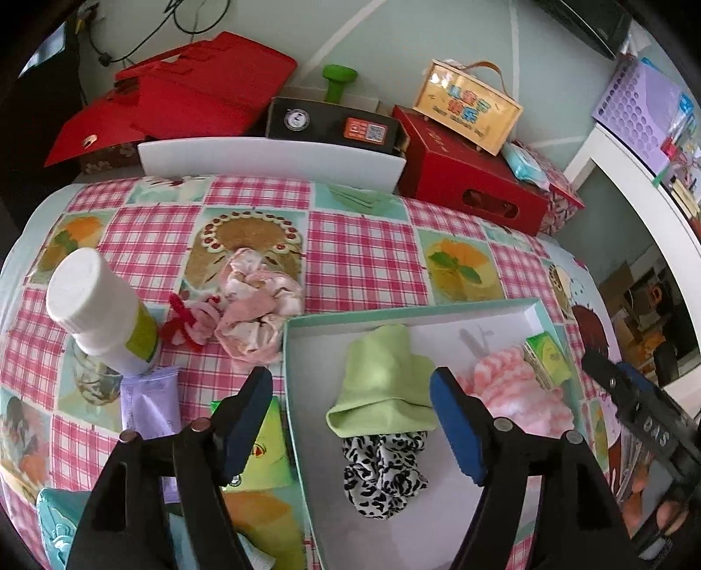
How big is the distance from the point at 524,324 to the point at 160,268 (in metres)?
0.40

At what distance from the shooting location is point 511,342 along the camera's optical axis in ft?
0.83

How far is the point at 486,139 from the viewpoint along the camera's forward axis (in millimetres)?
407

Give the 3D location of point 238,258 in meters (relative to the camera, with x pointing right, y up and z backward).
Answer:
(-0.092, 0.036, -0.208)

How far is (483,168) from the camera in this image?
0.39 meters

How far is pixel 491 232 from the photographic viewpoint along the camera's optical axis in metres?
0.35

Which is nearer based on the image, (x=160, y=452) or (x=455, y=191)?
(x=160, y=452)

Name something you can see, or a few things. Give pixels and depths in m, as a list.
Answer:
- green packet (259,451): 0.141 m
- green tissue pack (547,359): 0.220 m
- yellow gift box (469,105): 0.378 m
- shallow teal-rimmed white box (532,303): 0.268 m
- pink floral scrunchie (254,302): 0.189 m
- black-and-white leopard scrunchie (381,473): 0.136 m

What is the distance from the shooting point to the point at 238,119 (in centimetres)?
26.6

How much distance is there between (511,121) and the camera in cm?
34.8

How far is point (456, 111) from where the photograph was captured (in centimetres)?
40.2

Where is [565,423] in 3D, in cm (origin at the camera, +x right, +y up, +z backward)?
(22.1, -12.5, -18.7)

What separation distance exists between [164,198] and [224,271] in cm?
15.5

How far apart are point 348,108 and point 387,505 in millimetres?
410

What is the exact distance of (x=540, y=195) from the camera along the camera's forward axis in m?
0.43

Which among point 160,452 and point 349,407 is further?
point 349,407

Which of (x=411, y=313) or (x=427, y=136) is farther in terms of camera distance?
(x=427, y=136)

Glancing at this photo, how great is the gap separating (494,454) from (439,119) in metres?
0.57
